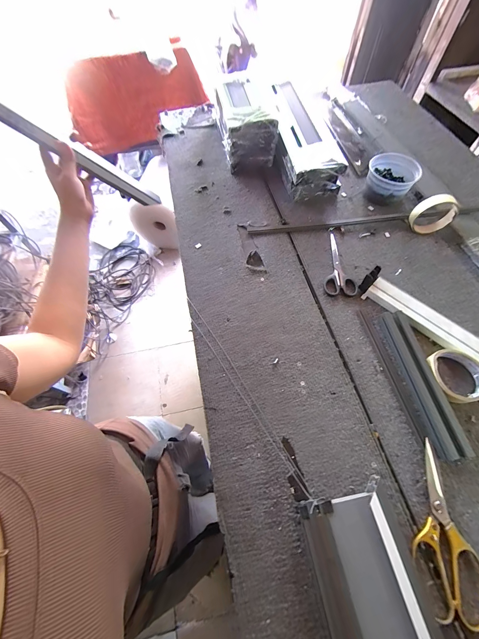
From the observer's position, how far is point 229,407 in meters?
0.428

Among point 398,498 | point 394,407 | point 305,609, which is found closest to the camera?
point 305,609

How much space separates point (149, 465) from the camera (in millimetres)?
412

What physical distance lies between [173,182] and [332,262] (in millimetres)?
522

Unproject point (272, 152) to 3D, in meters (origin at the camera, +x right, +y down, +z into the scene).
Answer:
(0.092, -0.470, 0.712)

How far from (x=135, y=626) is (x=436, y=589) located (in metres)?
0.393

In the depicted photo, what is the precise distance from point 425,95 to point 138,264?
2141 millimetres

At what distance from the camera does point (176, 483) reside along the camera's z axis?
43.5cm

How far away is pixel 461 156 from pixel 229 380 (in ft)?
3.180

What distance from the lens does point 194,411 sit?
1.497 metres

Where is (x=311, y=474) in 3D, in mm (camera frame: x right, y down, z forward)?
(107, 229, 375)

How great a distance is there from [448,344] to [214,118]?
3.178 ft

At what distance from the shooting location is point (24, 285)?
1197 millimetres

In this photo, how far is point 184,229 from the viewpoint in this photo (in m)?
0.643

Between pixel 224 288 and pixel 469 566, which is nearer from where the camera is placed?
pixel 469 566

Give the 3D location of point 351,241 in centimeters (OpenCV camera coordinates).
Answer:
(26.3, -18.2, 59.4)

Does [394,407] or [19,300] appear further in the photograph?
[19,300]

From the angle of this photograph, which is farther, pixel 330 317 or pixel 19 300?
pixel 19 300

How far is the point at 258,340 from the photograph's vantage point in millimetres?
482

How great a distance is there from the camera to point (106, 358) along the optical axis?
1707 millimetres

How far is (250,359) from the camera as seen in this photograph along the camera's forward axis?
46.4 centimetres

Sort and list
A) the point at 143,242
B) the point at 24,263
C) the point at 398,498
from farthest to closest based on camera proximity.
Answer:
1. the point at 143,242
2. the point at 24,263
3. the point at 398,498
